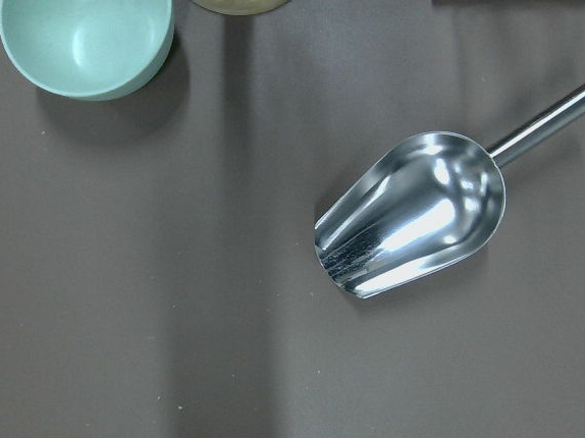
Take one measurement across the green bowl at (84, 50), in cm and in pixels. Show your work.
Real span ≈ 12.1 cm
Edges: (6, 50), (168, 50)
Apparent span = 168 − 6 = 162 px
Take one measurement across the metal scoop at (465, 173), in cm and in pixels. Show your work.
Real span ≈ 8.1 cm
Edges: (434, 132), (500, 219)
Apparent span = √((500 − 434)² + (219 − 132)²) = 109 px
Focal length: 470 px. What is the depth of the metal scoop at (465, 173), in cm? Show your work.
Depth = focal length × real span ÷ apparent span = 470 × 8.1 ÷ 109 = 34.9 cm
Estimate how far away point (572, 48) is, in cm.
38.7
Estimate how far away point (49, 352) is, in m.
0.40
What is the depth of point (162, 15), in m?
0.38
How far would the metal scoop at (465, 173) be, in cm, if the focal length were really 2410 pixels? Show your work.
Depth = focal length × real span ÷ apparent span = 2410 × 8.1 ÷ 109 = 179.1 cm
